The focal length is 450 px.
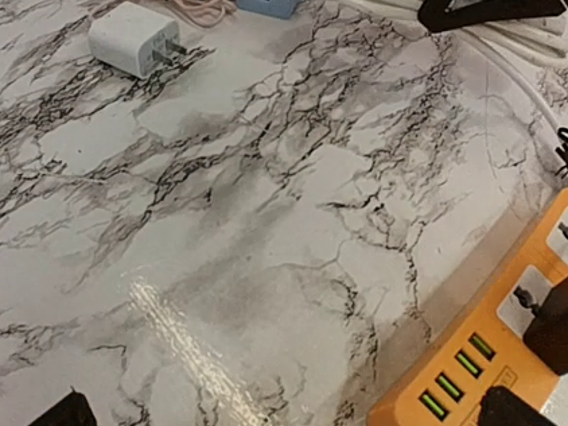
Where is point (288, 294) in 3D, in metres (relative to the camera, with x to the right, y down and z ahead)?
(0.002, 0.036, 0.197)

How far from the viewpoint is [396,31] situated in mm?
315

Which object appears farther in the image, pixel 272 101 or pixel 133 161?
pixel 272 101

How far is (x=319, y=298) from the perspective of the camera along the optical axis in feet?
0.647

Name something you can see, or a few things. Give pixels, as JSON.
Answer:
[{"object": "strip", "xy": [477, 392]}]

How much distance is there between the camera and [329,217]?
22.0 centimetres

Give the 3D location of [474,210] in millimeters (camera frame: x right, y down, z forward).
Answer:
(103, 0, 232)

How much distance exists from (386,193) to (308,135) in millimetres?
54

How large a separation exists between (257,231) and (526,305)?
0.124 metres

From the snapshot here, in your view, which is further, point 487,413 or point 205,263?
point 205,263

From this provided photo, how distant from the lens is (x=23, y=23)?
284 millimetres

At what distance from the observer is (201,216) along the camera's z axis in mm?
214

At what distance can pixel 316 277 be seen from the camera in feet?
0.665

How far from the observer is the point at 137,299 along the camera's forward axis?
0.187 meters

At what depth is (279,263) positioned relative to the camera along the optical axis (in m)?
0.204

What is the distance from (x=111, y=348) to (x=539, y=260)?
0.187 meters

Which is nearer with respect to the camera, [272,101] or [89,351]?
[89,351]

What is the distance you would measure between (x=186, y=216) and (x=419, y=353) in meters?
0.124
